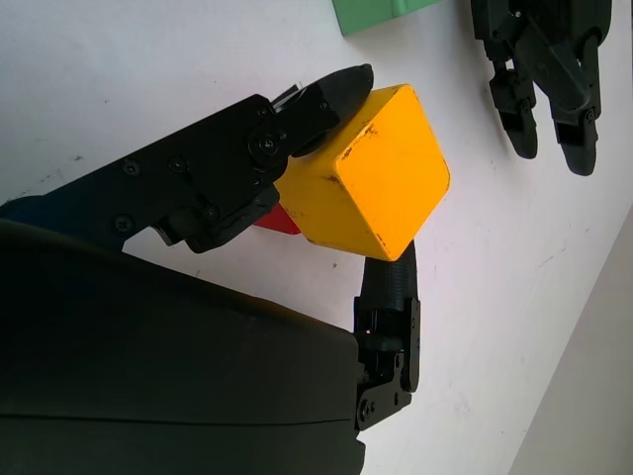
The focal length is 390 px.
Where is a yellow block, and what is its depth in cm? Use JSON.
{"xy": [371, 178], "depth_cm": 12.9}
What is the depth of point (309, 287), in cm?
25.2
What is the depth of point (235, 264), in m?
0.214
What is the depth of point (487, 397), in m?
0.463
